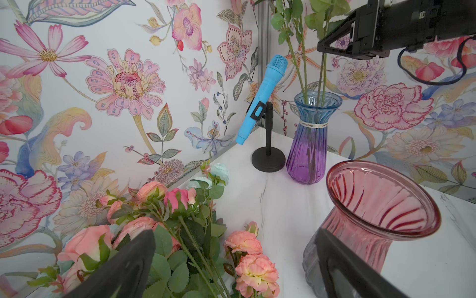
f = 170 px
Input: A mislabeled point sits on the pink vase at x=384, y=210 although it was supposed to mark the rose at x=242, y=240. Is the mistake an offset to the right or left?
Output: right
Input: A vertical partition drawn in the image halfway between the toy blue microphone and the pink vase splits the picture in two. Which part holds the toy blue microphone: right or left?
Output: left
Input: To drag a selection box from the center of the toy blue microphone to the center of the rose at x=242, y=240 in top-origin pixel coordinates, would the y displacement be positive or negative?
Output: positive
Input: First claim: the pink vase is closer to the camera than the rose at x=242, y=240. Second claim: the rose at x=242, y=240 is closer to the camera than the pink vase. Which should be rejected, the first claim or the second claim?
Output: the second claim
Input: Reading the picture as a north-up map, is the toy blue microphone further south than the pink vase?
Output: no
